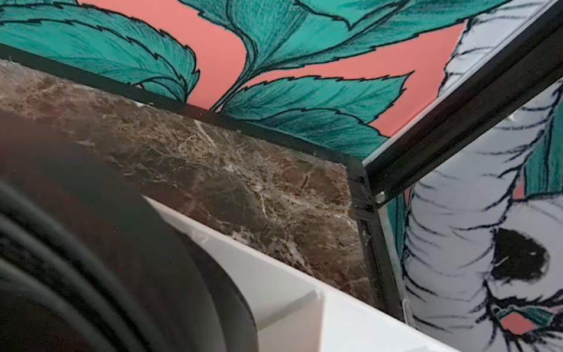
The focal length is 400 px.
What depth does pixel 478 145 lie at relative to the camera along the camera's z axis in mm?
378

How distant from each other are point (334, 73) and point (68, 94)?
8.26 inches

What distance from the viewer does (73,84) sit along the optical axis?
10.31 inches

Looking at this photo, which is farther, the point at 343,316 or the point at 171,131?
the point at 171,131

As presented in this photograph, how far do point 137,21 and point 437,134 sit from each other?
0.261m

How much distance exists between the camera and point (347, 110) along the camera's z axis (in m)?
0.380

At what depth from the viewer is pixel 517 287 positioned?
326 millimetres

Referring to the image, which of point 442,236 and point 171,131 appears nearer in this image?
point 171,131

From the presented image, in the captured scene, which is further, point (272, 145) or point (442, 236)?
point (442, 236)

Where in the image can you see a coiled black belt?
[58, 202]

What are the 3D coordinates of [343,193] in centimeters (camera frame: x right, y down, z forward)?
(4.8, 1.5, 35.4)

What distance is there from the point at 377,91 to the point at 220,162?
0.153m

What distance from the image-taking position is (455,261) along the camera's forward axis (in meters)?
0.369

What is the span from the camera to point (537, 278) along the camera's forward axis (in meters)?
0.315

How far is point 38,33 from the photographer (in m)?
0.275

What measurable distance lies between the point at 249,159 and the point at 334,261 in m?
0.096

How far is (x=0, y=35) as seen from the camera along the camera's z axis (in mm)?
270

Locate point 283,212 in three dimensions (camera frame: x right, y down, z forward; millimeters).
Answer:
(-1, 26, 307)
